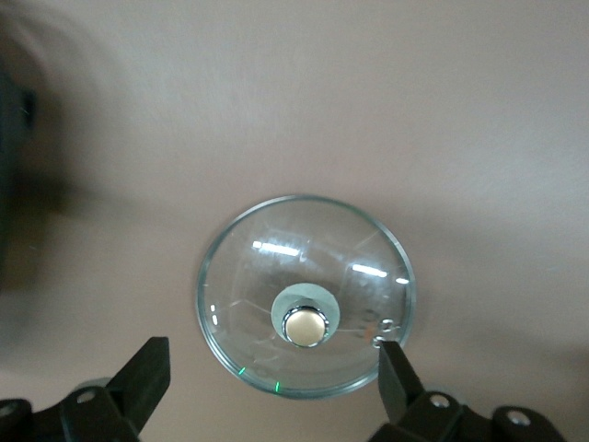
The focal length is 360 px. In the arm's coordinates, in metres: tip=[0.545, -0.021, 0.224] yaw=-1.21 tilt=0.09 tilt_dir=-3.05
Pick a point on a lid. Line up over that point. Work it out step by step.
Lid: pixel (276, 267)
Spot straight below the gripper: (292, 246)
Gap right in the picture ≈ -0.018 m
Gap up in the picture ≈ -0.023 m
Picture right, in the arm's axes = (cos(yaw), sin(yaw)) = (cos(-1.21), sin(-1.21)) = (0.353, -0.936)
Picture up, in the arm's axes = (-sin(yaw), cos(yaw)) = (0.936, 0.353)
Move = gap right * picture right + gap up * picture up = -0.018 * (0.353, -0.936) + (-0.023) * (0.936, 0.353) = (-0.028, 0.009) m
Target = tip + move = (0.545, -0.021) + (-0.028, 0.009) = (0.517, -0.012) m
Length of the move = sqrt((-0.028)^2 + 0.009^2) = 0.029 m
Lined up before moving (within 0.02 m)? 0.029 >= 0.02, so no
